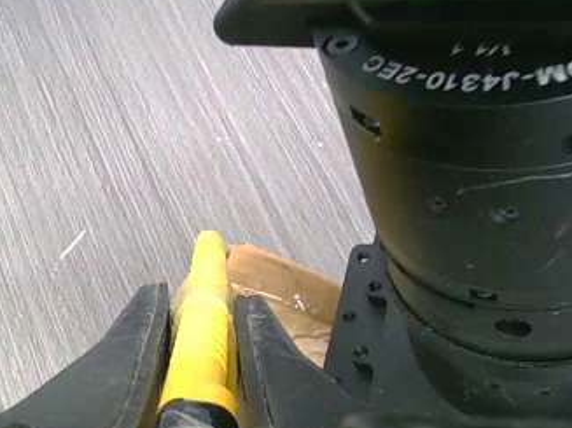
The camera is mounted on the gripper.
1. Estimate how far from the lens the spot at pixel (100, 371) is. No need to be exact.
Roughly 9 cm.
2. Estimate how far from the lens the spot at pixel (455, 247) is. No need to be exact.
Roughly 11 cm.
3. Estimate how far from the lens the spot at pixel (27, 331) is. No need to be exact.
Roughly 35 cm.
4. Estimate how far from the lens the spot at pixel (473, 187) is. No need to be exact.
Roughly 10 cm.
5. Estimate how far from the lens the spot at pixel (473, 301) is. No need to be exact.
Roughly 12 cm.
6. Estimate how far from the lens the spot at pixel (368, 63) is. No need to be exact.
Roughly 10 cm.
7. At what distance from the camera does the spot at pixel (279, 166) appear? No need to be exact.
The camera is 46 cm from the spot at pixel (279, 166).
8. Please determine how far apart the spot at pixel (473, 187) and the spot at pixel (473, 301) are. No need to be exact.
The distance is about 3 cm.
